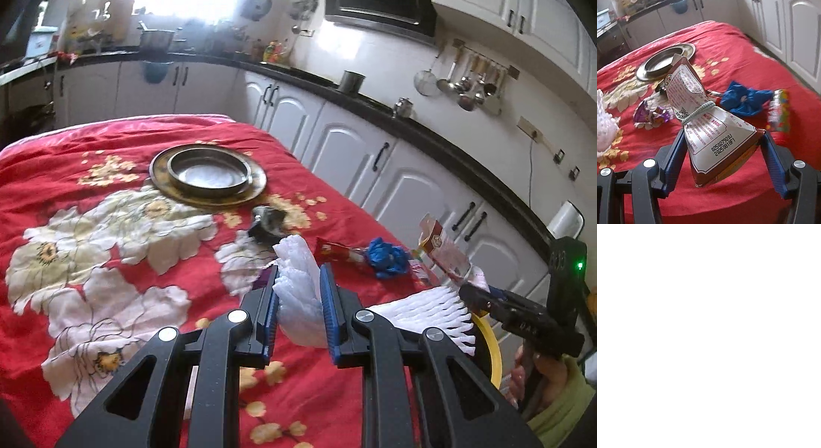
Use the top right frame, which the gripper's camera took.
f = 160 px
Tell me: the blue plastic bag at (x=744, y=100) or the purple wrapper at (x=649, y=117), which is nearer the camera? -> The blue plastic bag.
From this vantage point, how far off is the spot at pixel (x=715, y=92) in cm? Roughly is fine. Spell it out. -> Twenty-nine centimetres.
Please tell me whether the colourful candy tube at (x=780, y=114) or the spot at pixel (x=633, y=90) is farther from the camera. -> The spot at pixel (x=633, y=90).
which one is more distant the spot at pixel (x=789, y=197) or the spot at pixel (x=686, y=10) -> The spot at pixel (x=686, y=10).
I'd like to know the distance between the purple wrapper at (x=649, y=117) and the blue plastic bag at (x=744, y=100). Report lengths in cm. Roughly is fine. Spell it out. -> Seventeen centimetres.
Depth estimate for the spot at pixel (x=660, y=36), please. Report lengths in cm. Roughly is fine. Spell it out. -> One hundred forty-six centimetres.
